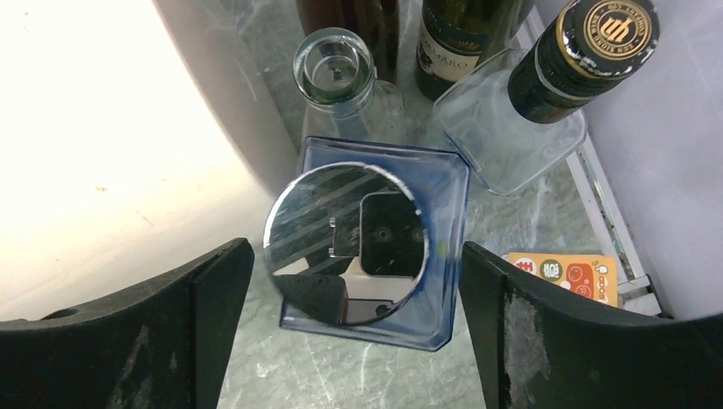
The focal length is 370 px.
Input: Can you confirm the jaws are lined up with the olive-green wine bottle at (468, 27) to within 4 cm?
Output: no
